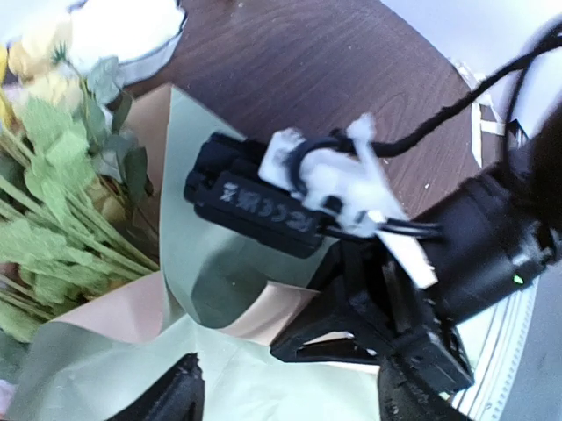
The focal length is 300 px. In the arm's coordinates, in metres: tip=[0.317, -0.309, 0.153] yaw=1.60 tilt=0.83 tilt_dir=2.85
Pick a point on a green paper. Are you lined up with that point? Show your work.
Green paper: at (219, 369)
Going straight down, the gripper lands at: (238, 345)
Offset right in the picture ≈ -0.013 m
Offset up in the picture ≈ -0.019 m
Picture right, in the arm's axes = (cos(yaw), sin(yaw)) = (cos(1.60), sin(1.60)) = (-0.029, 1.000)
Picture up, in the arm's axes = (-sin(yaw), cos(yaw)) = (-1.000, -0.029)
Move = offset right × picture right + offset up × picture up = -0.013 × (-0.029, 1.000) + (-0.019) × (-1.000, -0.029) = (0.019, -0.012) m
Goal = tip + move = (0.317, -0.309) + (0.019, -0.012) = (0.336, -0.321) m
Distance to move = √(0.019² + (-0.012)²) = 0.022 m
Lined up (within 0.02 m)? 0.022 ≥ 0.02, so no
